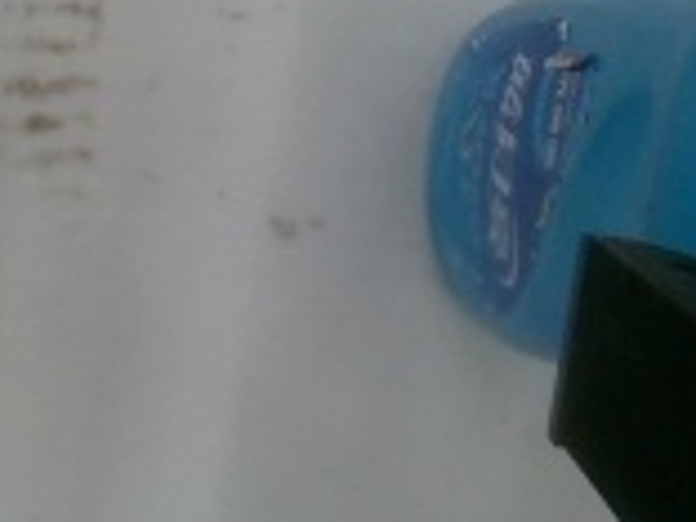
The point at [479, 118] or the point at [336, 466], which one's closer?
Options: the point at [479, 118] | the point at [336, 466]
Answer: the point at [479, 118]
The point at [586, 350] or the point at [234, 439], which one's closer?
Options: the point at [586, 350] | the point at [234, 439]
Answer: the point at [586, 350]
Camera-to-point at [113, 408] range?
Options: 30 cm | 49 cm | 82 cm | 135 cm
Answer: 30 cm
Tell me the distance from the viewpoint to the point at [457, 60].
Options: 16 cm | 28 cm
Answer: 28 cm
